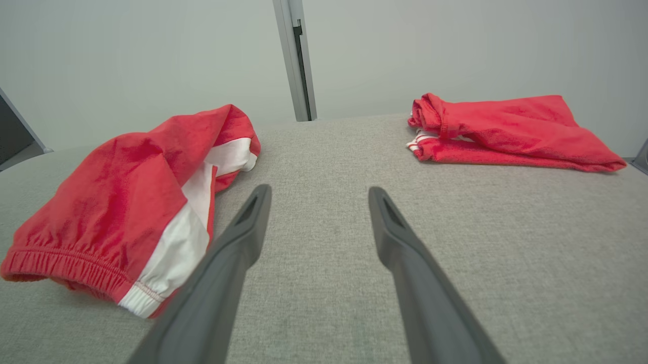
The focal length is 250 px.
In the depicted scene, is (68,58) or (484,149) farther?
(68,58)

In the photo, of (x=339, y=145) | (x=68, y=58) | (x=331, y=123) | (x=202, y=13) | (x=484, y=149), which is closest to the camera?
(x=484, y=149)

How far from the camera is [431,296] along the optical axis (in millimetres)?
64

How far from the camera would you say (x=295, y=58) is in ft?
2.090

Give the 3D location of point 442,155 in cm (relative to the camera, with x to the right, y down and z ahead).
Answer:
(13.0, -2.6, 26.7)

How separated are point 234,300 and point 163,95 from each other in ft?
2.728

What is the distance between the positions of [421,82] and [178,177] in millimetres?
631

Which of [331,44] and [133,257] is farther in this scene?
[331,44]

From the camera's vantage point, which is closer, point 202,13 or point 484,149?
point 484,149

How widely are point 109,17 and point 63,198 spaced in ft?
2.328

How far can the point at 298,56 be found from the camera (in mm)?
644

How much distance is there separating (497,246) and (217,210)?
0.248 metres

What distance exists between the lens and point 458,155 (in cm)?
26.6

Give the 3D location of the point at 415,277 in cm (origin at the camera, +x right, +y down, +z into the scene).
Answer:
(2.7, 2.8, 7.0)

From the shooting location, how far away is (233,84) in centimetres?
67.9

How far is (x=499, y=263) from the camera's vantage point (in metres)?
0.174

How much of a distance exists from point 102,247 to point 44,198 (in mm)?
276

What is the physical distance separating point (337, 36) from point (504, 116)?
44.5 cm

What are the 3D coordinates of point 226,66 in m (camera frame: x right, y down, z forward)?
(-0.256, -0.300, 0.653)

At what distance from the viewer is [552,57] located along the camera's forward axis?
572 mm

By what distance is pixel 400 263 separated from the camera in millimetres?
76

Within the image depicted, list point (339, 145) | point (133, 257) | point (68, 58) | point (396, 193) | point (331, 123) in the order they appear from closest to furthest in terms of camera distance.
point (133, 257) → point (396, 193) → point (339, 145) → point (331, 123) → point (68, 58)
